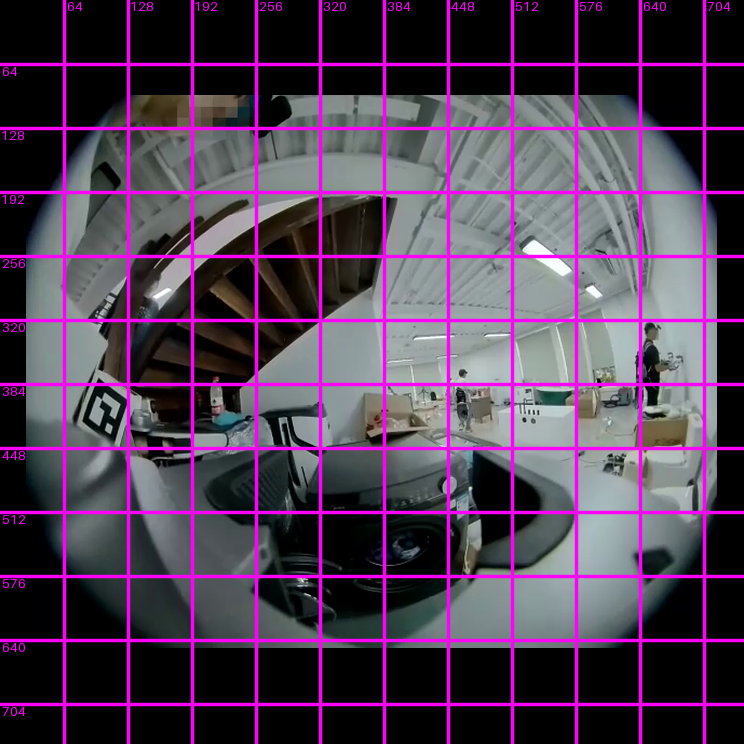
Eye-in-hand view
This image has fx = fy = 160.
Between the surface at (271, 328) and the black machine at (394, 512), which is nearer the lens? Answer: black machine at (394, 512)
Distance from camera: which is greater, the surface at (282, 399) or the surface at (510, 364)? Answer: surface at (510, 364)
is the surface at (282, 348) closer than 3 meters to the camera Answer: yes
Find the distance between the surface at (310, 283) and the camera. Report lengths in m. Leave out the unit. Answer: 1.23
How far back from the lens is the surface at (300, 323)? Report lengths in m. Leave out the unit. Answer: 1.68
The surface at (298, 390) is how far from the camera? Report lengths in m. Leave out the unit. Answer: 1.76
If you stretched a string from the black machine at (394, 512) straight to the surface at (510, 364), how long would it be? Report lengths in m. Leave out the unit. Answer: 6.14
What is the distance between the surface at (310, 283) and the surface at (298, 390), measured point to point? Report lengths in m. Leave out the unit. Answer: 1.15
